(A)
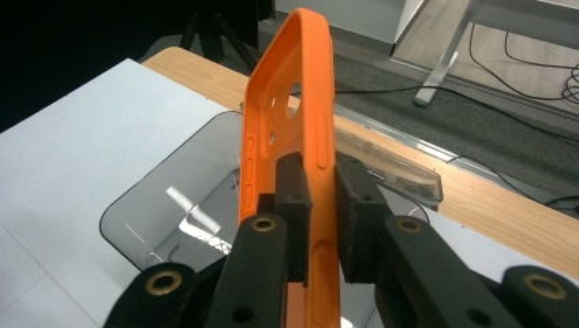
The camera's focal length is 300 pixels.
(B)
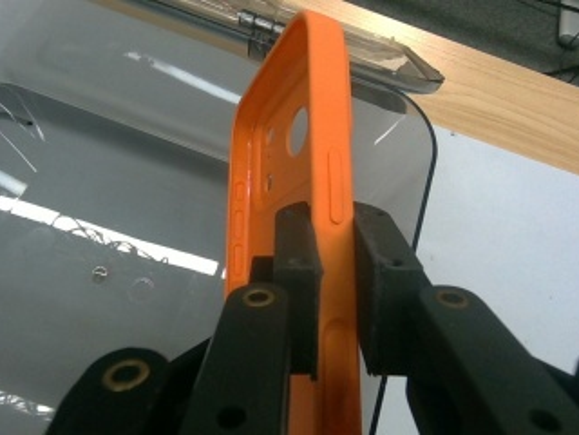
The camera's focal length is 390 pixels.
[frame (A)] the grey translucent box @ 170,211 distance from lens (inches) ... 12.4
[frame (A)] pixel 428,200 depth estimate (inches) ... 10.0
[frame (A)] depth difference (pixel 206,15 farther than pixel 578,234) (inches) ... 44.0
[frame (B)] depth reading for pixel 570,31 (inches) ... 47.1
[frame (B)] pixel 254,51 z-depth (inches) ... 5.6
